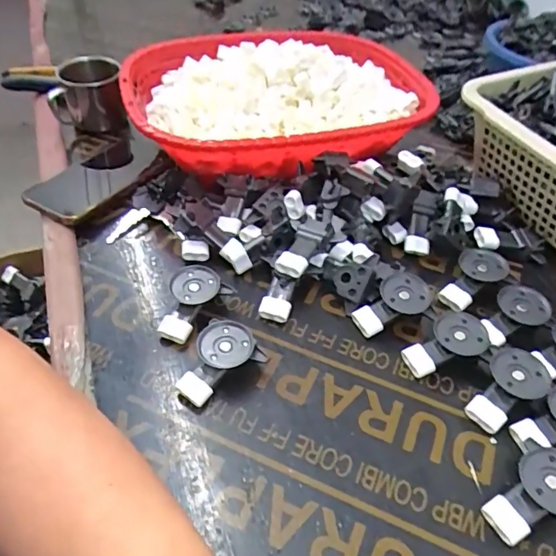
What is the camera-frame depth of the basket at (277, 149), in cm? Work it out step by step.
Edge pixels: (126, 111), (439, 95)
Physical span across the line of sight ≈ 39.5 cm
Span in the image = sqrt((439 - 126)^2 + (111 - 95)^2) = 313 px
Focal length ≈ 490 px
Distance from the camera = focal length * physical span / span in the image = 490 * 39.5 / 313 = 61.8 cm
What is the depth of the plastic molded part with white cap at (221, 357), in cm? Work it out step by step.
Edge pixels: (175, 387), (251, 333)
Physical span across the line of sight ≈ 7.4 cm
Span in the image = sqrt((251 - 175)^2 + (387 - 333)^2) = 93 px
Distance from the camera = focal length * physical span / span in the image = 490 * 7.4 / 93 = 39.0 cm
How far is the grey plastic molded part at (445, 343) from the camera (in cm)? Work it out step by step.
Edge pixels: (402, 359), (484, 326)
Physical span across the line of sight ≈ 7.3 cm
Span in the image = sqrt((484 - 402)^2 + (359 - 326)^2) = 88 px
Distance from the camera = focal length * physical span / span in the image = 490 * 7.3 / 88 = 40.6 cm
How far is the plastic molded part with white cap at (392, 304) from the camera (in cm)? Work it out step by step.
Edge pixels: (355, 324), (425, 282)
Physical span across the line of sight ≈ 7.3 cm
Span in the image = sqrt((425 - 355)^2 + (324 - 282)^2) = 82 px
Distance from the camera = focal length * physical span / span in the image = 490 * 7.3 / 82 = 43.6 cm
